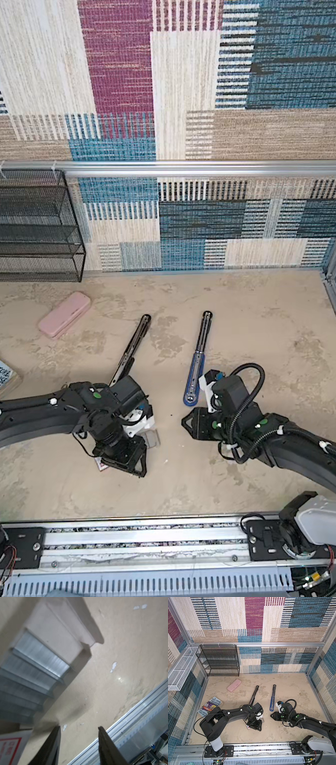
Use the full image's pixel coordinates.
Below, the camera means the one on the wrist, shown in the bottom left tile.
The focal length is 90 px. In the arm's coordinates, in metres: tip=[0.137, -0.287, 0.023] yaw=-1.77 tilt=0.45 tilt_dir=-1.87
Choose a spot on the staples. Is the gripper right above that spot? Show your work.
Staples: at (31, 678)
Where the gripper would land: (72, 720)
Gap right in the picture ≈ -0.029 m
Gap up in the picture ≈ 0.059 m
Picture right, in the arm's axes = (cos(yaw), sin(yaw)) = (cos(-1.77), sin(-1.77)) = (-0.198, -0.980)
Picture up, in the arm's axes = (-sin(yaw), cos(yaw)) = (0.980, -0.198)
Move = gap right × picture right + gap up × picture up = -0.029 × (-0.198, -0.980) + 0.059 × (0.980, -0.198) = (0.064, 0.017) m
Goal = tip + move = (0.137, -0.287) + (0.064, 0.017) = (0.201, -0.270) m
Length of the move = √(0.064² + 0.017²) = 0.066 m
Lined up (within 0.02 m)? 0.066 ≥ 0.02, so no
